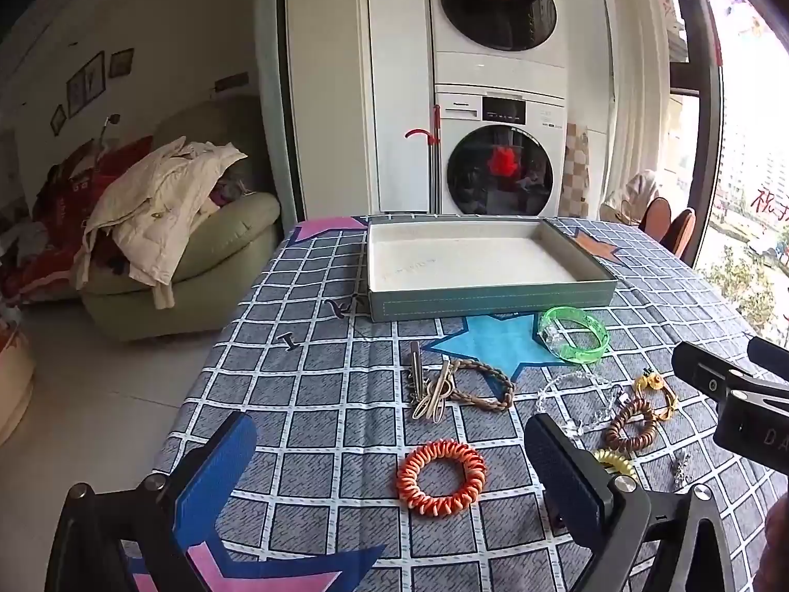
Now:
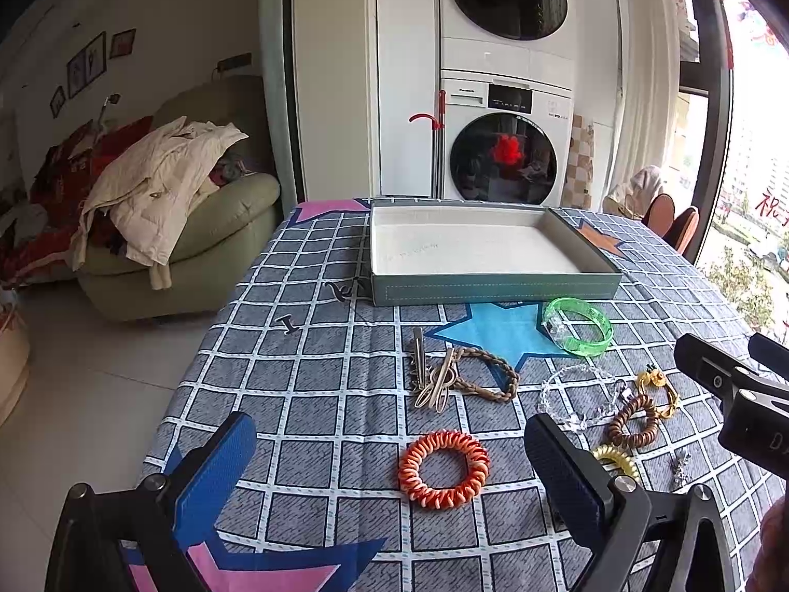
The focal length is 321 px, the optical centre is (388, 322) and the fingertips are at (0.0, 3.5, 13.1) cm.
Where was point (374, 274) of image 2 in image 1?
[371, 291]
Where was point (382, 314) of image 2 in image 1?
[380, 329]
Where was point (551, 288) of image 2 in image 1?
[547, 297]
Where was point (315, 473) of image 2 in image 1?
[316, 484]
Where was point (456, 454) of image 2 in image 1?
[454, 463]
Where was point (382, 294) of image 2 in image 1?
[380, 310]
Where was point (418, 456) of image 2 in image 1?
[416, 465]
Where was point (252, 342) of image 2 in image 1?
[254, 359]
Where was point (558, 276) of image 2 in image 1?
[554, 286]
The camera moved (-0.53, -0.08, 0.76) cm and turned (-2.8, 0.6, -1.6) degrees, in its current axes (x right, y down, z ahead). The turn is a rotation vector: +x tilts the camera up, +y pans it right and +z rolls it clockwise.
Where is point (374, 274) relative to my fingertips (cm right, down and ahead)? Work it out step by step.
Same point in image 1: (371, 291)
Lens distortion: small
With the camera's turn undone = (371, 291) rotated by (2.8, -0.6, 1.6) degrees = (369, 275)
Shift in x = 369 − 374 = -5 px, too small to triangulate
Depth by eye ≈ 29.2 cm
Right of the camera = (x − centre x) × depth / focal length = (374 − 388) × 29.2 / 321 = -1.3 cm
Down from the camera = (y − centre y) × depth / focal length = (274 − 322) × 29.2 / 321 = -4.4 cm
From the fingertips = (right, down, depth) − fingertips = (-1.3, -4.4, 29.2) − (0.0, 3.5, 13.1) = (-1.3, -7.9, 16.1) cm
Between the fingers? no
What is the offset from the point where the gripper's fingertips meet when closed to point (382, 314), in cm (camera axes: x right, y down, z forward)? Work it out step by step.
Same point in image 1: (380, 329)
Lens distortion: small
With the camera's turn undone = (380, 329) rotated by (2.8, -0.6, 1.6) degrees = (377, 313)
Shift in x = 377 − 382 = -5 px, too small to triangulate
Depth by eye ≈ 30.4 cm
Right of the camera = (x − centre x) × depth / focal length = (382 − 388) × 30.4 / 321 = -0.6 cm
Down from the camera = (y − centre y) × depth / focal length = (314 − 322) × 30.4 / 321 = -0.8 cm
From the fingertips = (right, down, depth) − fingertips = (-0.6, -0.8, 30.4) − (0.0, 3.5, 13.1) = (-0.6, -4.3, 17.3) cm
Between the fingers? no
